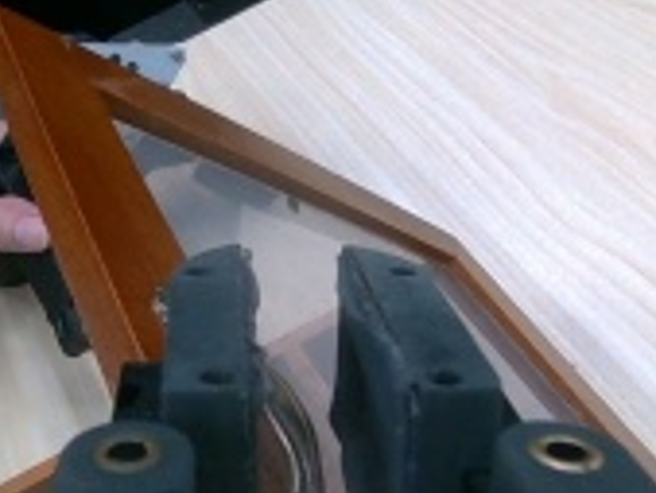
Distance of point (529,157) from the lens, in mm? About 425 mm.
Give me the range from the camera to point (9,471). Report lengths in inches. About 14.1 in.
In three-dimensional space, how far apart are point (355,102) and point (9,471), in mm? About 265 mm.
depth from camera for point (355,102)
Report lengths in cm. About 47.7 cm.
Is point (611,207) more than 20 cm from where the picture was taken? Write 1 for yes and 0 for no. 1
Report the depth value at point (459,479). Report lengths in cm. About 8.1 cm.
